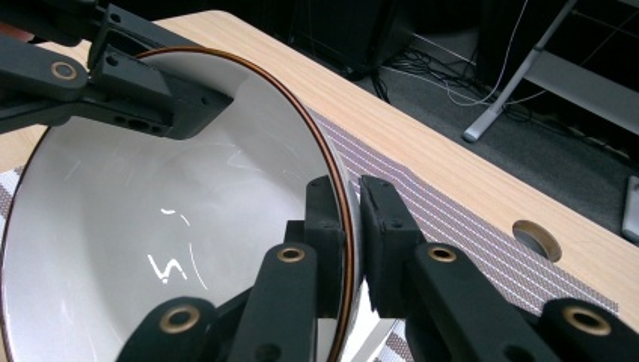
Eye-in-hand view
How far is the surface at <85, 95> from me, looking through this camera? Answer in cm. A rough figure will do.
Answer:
Depth: 9 centimeters.
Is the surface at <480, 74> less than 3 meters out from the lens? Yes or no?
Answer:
Yes
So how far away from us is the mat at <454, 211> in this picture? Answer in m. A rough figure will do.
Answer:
The mat at <454, 211> sits about 0.32 meters away.
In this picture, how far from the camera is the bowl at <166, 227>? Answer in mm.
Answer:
It's about 130 millimeters away.
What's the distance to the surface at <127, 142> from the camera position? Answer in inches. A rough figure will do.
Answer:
Maybe 4 inches.
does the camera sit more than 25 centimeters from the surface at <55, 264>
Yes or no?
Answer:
No
